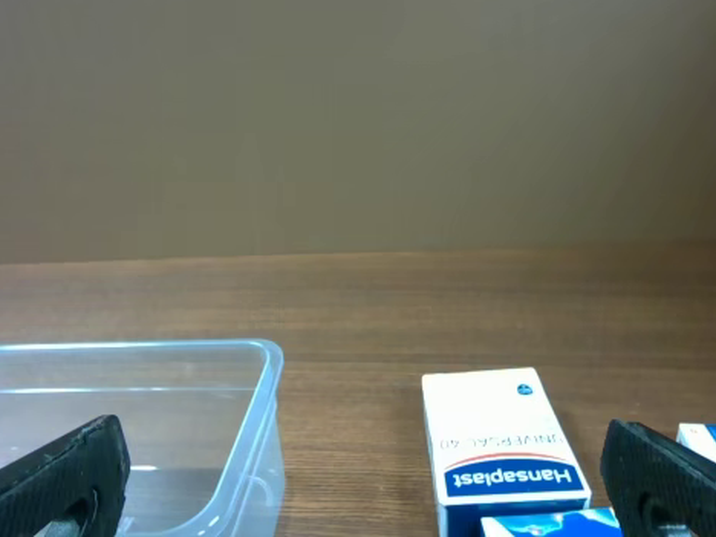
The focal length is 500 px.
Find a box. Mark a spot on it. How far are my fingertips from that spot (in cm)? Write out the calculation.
Where the fingertips would meet: pixel (376, 442), depth ≈ 9.5 cm
Box: pixel (502, 461), depth ≈ 27.9 cm
Ahead = object depth - fingertip depth = 27.9 - 9.5 = 18.4 cm
Right of the fingertips ≈ 7.1 cm
Down from the fingertips ≈ 7.9 cm
Distance = sqrt(ahead^2 + right^2 + down^2) = sqrt(18.4^2 + 7.1^2 + 7.9^2) = 21.2 cm
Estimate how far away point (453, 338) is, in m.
0.456
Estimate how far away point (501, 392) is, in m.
0.331
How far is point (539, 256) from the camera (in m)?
0.598
